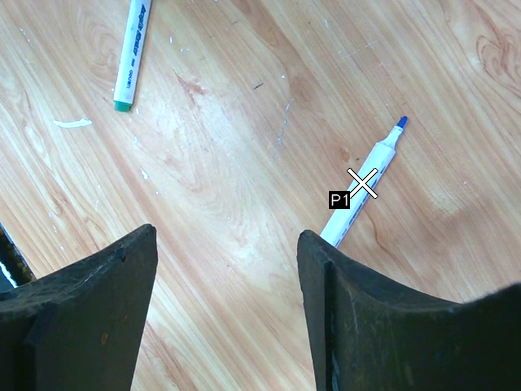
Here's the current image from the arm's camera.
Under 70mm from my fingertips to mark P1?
Nope
